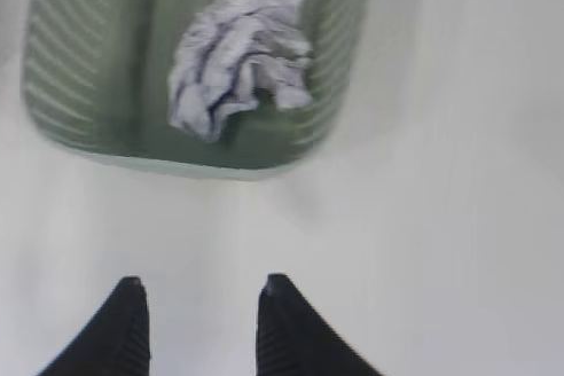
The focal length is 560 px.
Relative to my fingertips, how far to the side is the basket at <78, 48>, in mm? 62 mm left, approximately.
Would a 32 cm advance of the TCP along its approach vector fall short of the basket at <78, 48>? no
